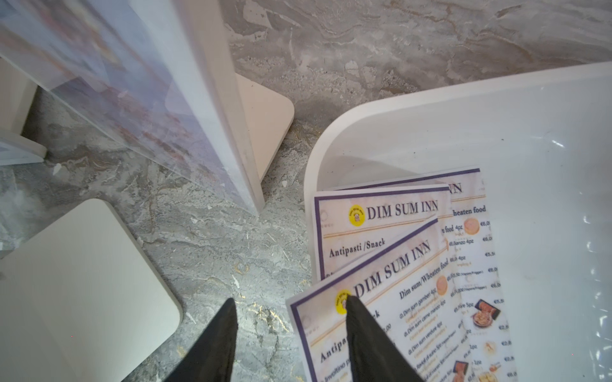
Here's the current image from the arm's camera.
Could you estimate how far the white rounded tray at pixel (364, 132) is from the camera, in mm? Tell me briefly. Approximately 144 mm.
Can you tell how far pixel (98, 369) is from the camera, in mm? Tell me briefly. That's 211 mm.
what depth is pixel (229, 325) at
I need it in mm. Tell me briefly. Approximately 82 mm.
